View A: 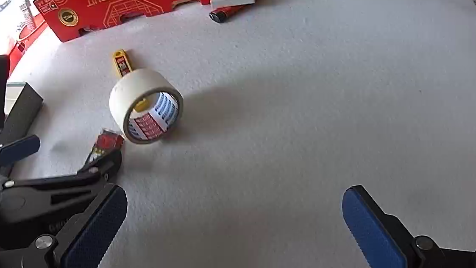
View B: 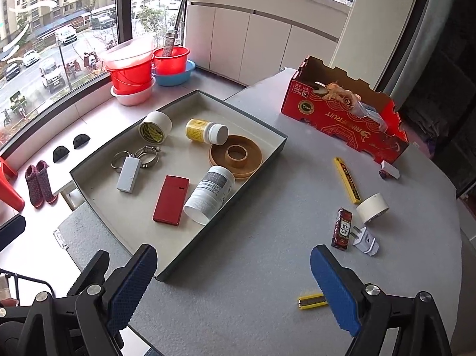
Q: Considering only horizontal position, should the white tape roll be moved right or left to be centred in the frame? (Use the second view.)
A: left
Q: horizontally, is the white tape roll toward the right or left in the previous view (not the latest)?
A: left
